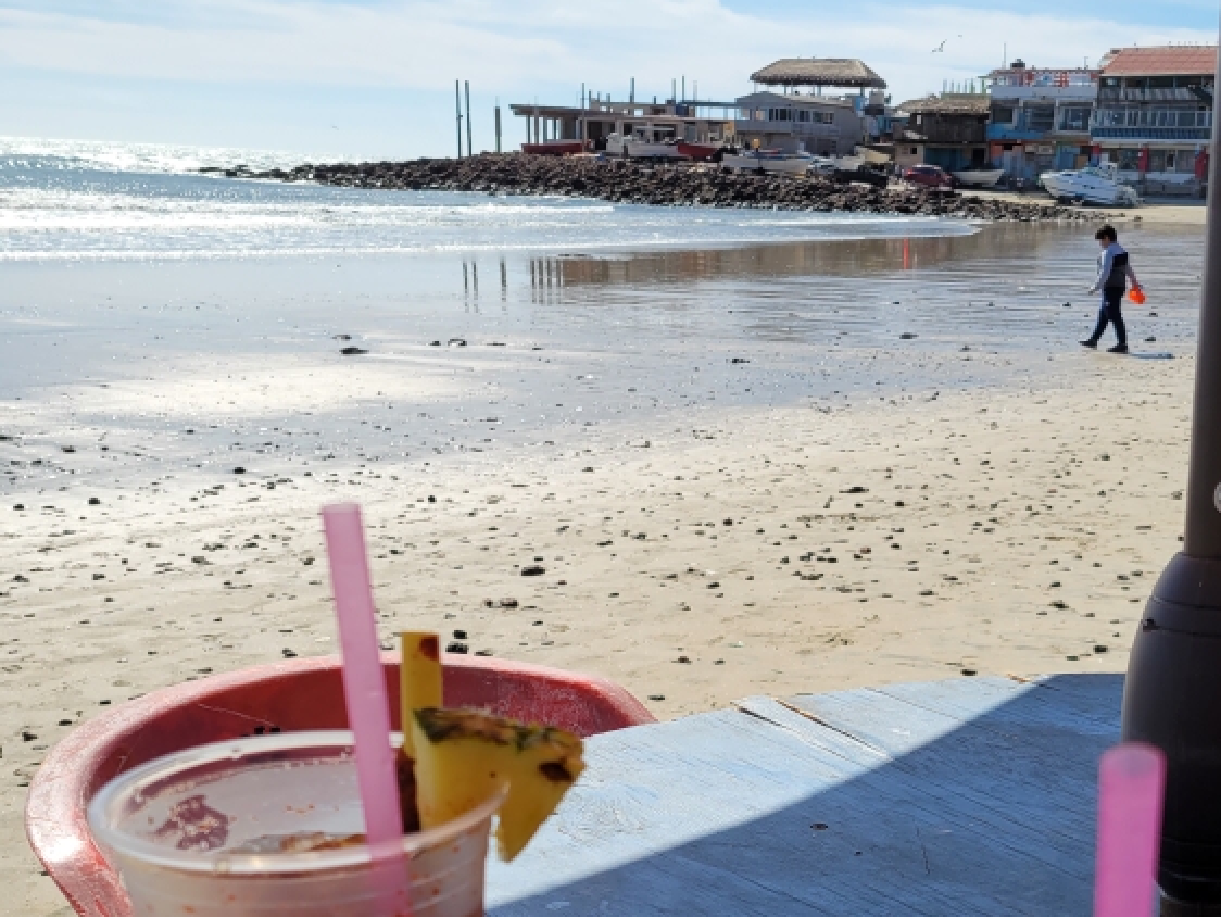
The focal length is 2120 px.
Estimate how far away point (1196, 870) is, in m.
0.692
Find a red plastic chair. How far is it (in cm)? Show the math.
Pixel: (261, 720)
Opposite edges: (24, 807), (615, 685)
Apparent size = sqrt((615 - 24)^2 + (807 - 685)^2) = 603 px
Physical size ≈ 30.2 cm
Depth = focal length * physical size / apparent size = 2120 * 30.2 / 603 = 106.2 cm
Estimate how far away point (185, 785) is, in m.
0.543
